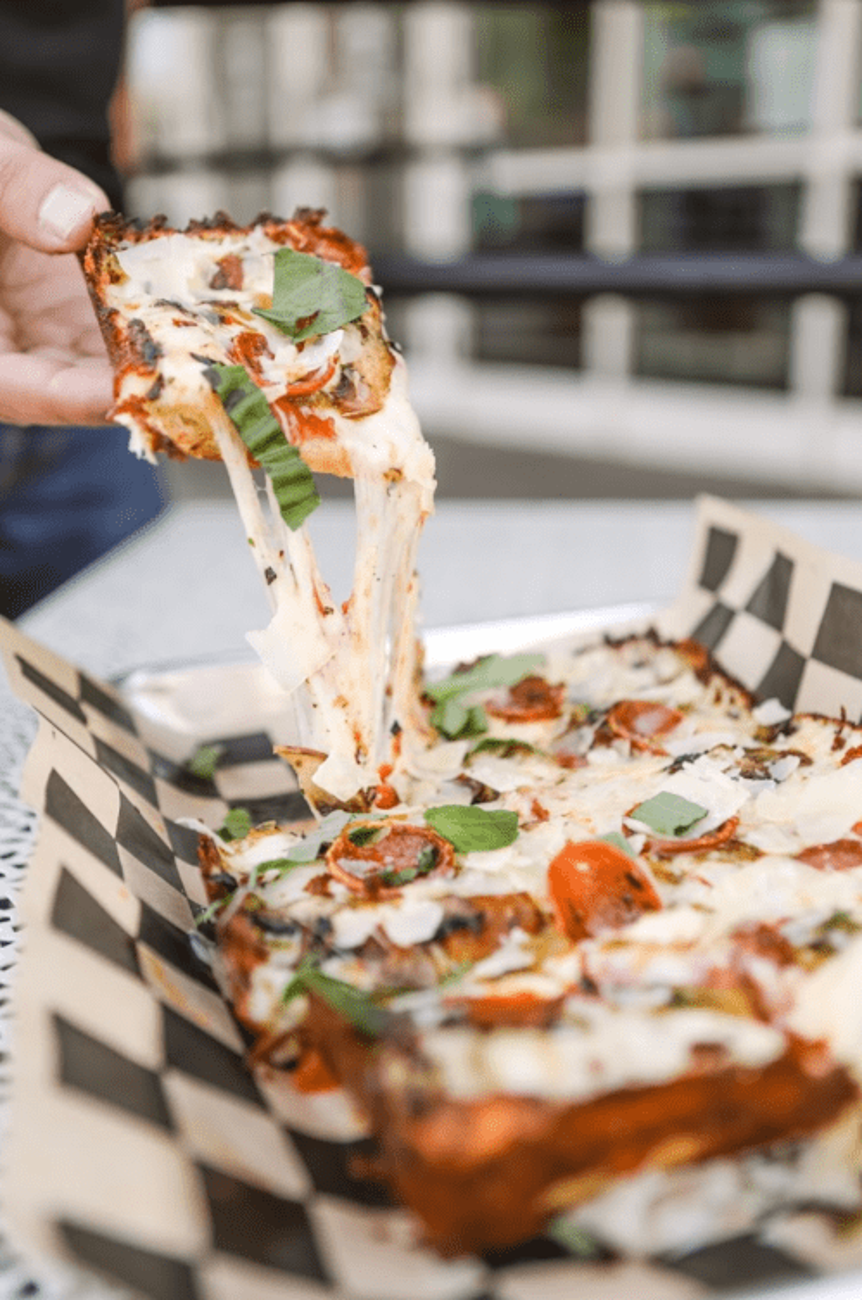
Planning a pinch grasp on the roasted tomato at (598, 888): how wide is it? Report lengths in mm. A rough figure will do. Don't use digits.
Twenty-eight millimetres.
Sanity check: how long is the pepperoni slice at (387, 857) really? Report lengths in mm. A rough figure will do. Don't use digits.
Thirty-two millimetres.
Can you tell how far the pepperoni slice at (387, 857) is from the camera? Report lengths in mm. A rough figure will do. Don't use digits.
Four hundred fifty millimetres.
